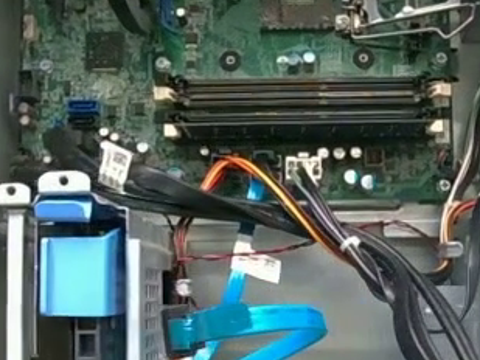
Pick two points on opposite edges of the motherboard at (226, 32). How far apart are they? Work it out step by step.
Physical size ≈ 24.2 cm
Opposite edges: (24, 20), (452, 47)
Apparent size = √((452 - 24)² + (47 - 20)²) = 429 px
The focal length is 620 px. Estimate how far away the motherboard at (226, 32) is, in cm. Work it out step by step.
Depth = focal length · physical size / apparent size = 620 · 24.2 / 429 = 35.0 cm
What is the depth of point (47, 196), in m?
0.21
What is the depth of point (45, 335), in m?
0.21
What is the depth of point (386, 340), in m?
0.36
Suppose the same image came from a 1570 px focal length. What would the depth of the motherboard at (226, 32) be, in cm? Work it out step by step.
Depth = focal length · physical size / apparent size = 1570 · 24.2 / 429 = 88.6 cm
